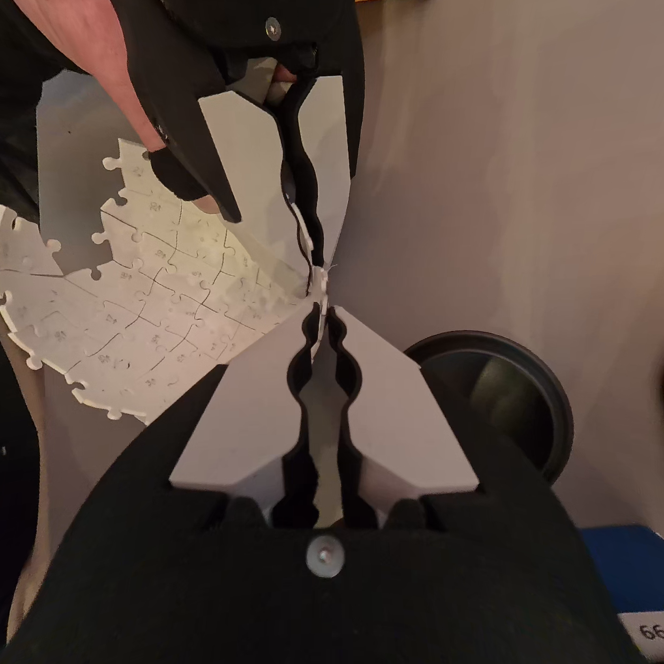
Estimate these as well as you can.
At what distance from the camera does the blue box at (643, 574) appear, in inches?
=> 4.5
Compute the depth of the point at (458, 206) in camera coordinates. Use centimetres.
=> 17.2
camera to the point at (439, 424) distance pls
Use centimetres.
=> 7.7
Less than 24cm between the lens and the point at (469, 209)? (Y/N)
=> Y.
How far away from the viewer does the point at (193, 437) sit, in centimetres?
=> 7.2
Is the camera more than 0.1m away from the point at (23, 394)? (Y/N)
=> Y.
